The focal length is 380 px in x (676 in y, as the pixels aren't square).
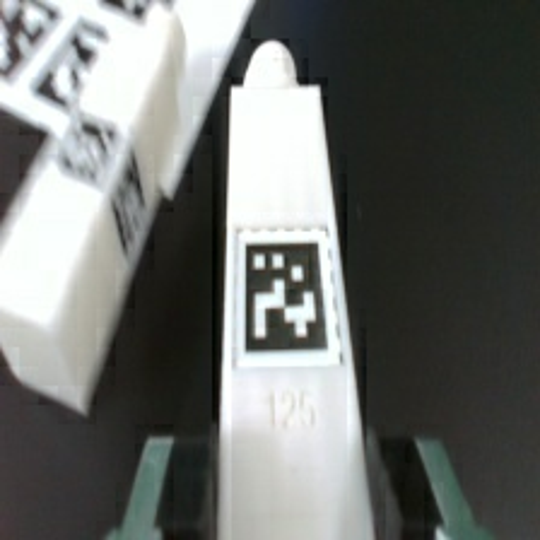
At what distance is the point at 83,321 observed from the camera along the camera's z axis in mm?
145

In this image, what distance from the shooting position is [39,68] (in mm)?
230

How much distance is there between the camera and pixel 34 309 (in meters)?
0.130

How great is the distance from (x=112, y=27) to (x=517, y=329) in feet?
0.824

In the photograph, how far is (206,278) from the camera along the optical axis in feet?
0.577

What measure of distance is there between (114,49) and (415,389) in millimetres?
165

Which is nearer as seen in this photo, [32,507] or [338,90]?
[32,507]

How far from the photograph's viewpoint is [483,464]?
0.148 meters

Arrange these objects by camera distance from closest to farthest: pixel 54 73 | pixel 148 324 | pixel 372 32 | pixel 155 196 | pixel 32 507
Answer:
1. pixel 32 507
2. pixel 148 324
3. pixel 155 196
4. pixel 54 73
5. pixel 372 32

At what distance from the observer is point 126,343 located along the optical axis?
0.162 metres

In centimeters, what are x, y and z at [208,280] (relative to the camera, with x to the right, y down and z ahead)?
(-3.0, 0.4, 17.6)

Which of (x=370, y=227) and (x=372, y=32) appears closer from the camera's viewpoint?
(x=370, y=227)

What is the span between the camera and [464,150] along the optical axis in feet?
0.714

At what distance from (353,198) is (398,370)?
0.059 metres

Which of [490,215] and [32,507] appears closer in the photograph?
[32,507]

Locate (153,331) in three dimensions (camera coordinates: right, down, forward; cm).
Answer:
(-5.2, 1.6, 16.4)

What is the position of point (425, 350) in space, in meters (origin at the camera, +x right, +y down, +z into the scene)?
(0.066, 0.021, 0.166)

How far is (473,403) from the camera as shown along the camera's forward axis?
0.518 feet

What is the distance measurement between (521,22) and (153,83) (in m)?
0.262

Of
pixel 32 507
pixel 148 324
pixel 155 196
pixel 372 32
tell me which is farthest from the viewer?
pixel 372 32

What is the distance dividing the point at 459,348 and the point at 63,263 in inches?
6.34

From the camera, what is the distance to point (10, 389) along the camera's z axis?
15.2 centimetres
